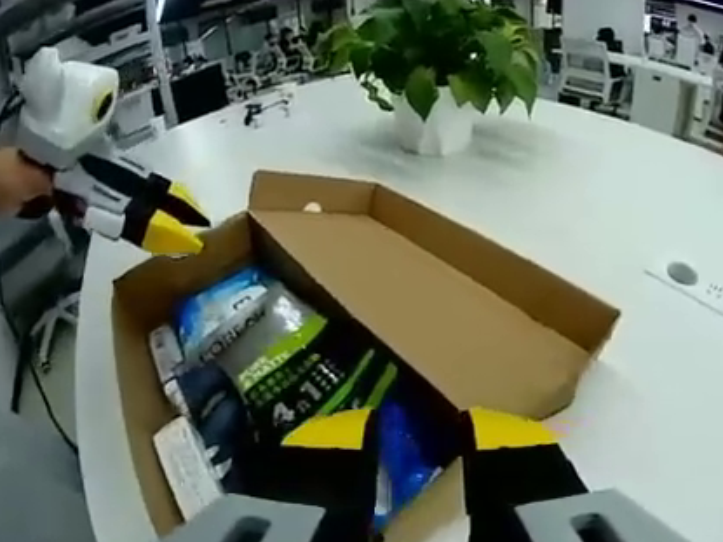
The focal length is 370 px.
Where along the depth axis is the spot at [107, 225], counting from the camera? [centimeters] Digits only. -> 21.2
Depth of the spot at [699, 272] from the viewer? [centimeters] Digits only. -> 28.0
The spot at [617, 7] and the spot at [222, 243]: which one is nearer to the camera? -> spot at [222, 243]
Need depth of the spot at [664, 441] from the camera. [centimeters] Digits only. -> 17.1
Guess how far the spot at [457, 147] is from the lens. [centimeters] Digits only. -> 60.6
